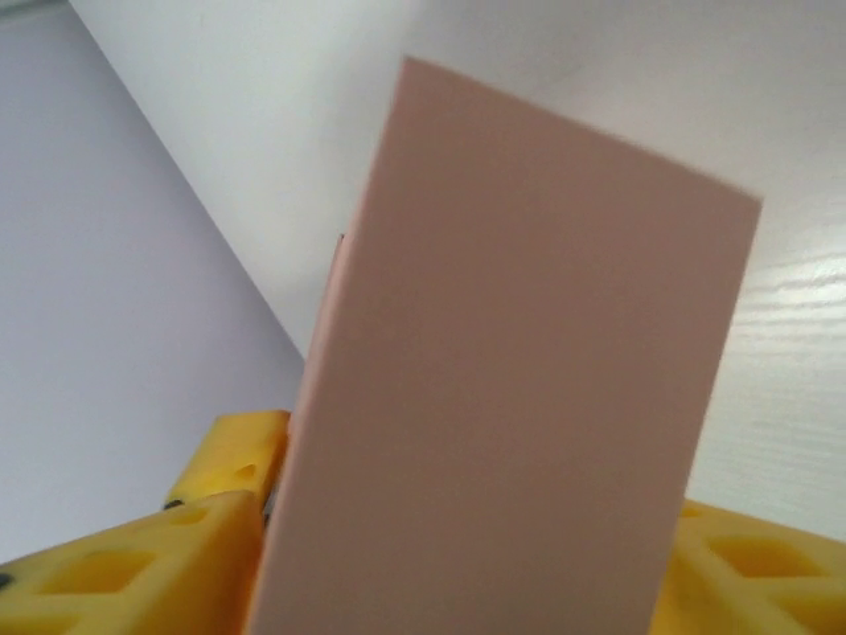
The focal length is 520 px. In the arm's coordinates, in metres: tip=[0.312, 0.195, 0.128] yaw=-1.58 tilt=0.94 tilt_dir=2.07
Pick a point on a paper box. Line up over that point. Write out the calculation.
Paper box: at (529, 371)
Going straight down, the gripper lands at: (743, 241)
Error right in the image ≈ 0.008 m, ignoring height (the point only appears left of the landing spot because of the viewpoint)
Error up in the image ≈ 0.045 m, ignoring height (the point only appears below the landing spot because of the viewpoint)
Image right, in the arm's axes = (cos(yaw), sin(yaw)) = (cos(-1.58), sin(-1.58)) = (-0.009, -1.000)
Image up, in the arm's axes = (-sin(yaw), cos(yaw)) = (1.000, -0.009)
Move = error right × image right + error up × image up = 0.008 × (-0.009, -1.000) + 0.045 × (1.000, -0.009) = (0.045, -0.008) m
New position = tip + move = (0.312, 0.195) + (0.045, -0.008) = (0.357, 0.187) m
Length of the move = √(0.045² + (-0.008)²) = 0.046 m
Lined up to begin with (within 0.02 m)? 0.046 ≥ 0.02, so no
